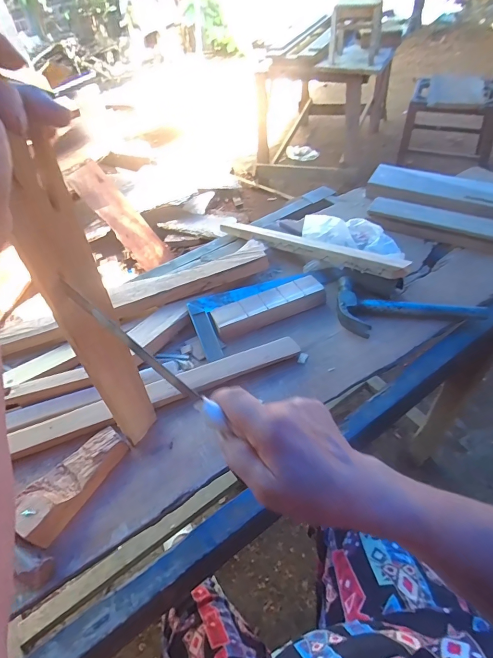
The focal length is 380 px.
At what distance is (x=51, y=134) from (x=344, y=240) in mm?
605

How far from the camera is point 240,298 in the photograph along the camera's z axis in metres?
0.657

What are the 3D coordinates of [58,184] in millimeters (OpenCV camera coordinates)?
(-123, -95, 248)

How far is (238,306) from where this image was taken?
63.6cm

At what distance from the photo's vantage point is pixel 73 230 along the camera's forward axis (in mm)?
274

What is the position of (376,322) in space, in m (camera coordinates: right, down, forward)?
(0.213, -0.010, 0.621)

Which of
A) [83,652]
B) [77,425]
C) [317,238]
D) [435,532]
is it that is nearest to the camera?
[435,532]

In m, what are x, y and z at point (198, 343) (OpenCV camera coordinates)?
(-0.079, 0.024, 0.619)

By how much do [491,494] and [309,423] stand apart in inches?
46.48

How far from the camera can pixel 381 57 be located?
6.388 ft

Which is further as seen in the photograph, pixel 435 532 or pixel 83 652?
pixel 83 652

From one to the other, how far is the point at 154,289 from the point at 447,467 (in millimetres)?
1035

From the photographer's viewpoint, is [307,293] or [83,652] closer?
[83,652]

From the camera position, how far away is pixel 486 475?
45.11 inches

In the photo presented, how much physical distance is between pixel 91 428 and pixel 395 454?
39.73 inches

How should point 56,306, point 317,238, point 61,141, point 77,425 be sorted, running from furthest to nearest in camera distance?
1. point 61,141
2. point 317,238
3. point 77,425
4. point 56,306

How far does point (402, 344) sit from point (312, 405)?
394 mm

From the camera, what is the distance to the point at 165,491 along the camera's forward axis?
0.468 meters

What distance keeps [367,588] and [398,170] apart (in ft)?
2.874

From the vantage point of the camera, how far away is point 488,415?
1.264 meters

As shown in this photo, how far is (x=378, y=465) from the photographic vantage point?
10.46 inches

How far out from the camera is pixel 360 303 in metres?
0.642

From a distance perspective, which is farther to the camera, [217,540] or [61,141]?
[61,141]
